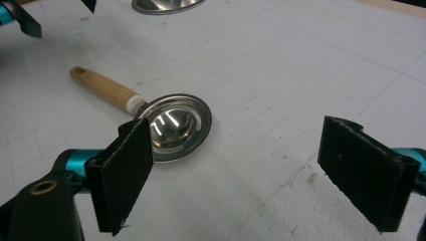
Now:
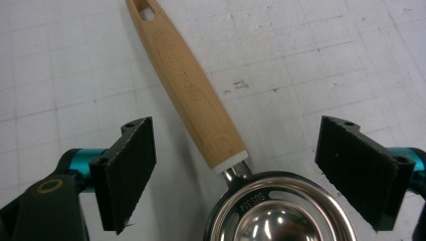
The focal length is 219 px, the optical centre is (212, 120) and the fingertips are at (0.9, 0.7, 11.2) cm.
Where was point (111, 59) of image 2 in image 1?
[66, 100]
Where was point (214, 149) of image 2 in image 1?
[123, 98]
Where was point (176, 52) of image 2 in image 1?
[98, 77]
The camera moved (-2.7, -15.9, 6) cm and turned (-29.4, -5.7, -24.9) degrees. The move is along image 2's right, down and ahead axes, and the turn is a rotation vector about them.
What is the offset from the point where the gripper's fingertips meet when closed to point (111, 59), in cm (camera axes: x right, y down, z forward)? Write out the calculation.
Same point in image 1: (66, 100)
Lens distortion: small
Without the rotation = (66, 100) rotated by (29.4, 5.7, 24.9) degrees = (113, -98)
Shift in y = -98 - 59 = -157 px
Pixels from centre = -98 - 120 = -218 px
Depth = (focal length × move down - pixels from centre × move ahead) / shift = (219 × (-15.9) - (-218) × 6) / (-157) = (-3482.1 - (-1308)) / (-157) = -2174.1 / (-157) = 13.8 cm
Right of the camera = (x - centre x) × depth / focal length = (111 - 212) × 13.8 / 219 = -6.4 cm
Down from the camera = (y - centre y) × depth / focal length = (59 - 120) × 13.8 / 219 = -3.8 cm
From the fingertips = (right, down, depth) - fingertips = (-6.4, -3.8, 13.8) - (0.9, 0.7, 11.2) = (-7.3, -4.5, 2.6) cm
Is that point where the fingertips would close? no
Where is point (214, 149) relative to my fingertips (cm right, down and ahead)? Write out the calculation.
Same point in image 1: (123, 98)
Lens distortion: small
Without the rotation = (123, 98) rotated by (29.4, 5.7, 24.9) degrees = (177, -70)
Shift in y = -70 - 149 = -219 px
Pixels from centre = -70 - 120 = -190 px
Depth = (focal length × move down - pixels from centre × move ahead) / shift = (219 × (-15.9) - (-190) × 6) / (-219) = (-3482.1 - (-1140)) / (-219) = -2342.1 / (-219) = 10.7 cm
Right of the camera = (x - centre x) × depth / focal length = (214 - 212) × 10.7 / 219 = 0.1 cm
Down from the camera = (y - centre y) × depth / focal length = (149 - 120) × 10.7 / 219 = 1.4 cm
From the fingertips = (right, down, depth) - fingertips = (0.1, 1.4, 10.7) - (0.9, 0.7, 11.2) = (-0.8, 0.7, -0.5) cm
Is that point where the fingertips would close? yes
